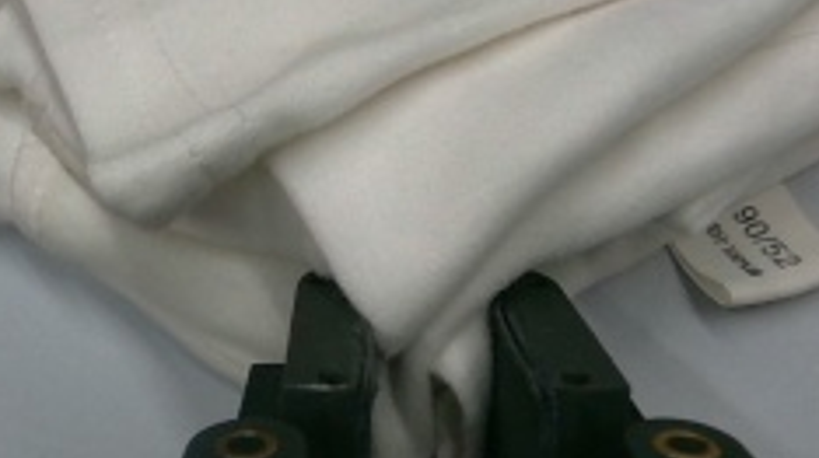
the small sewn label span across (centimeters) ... 1.8
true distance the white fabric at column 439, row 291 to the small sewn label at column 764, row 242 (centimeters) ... 4.4
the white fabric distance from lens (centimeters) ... 9.0
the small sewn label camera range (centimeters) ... 9.7
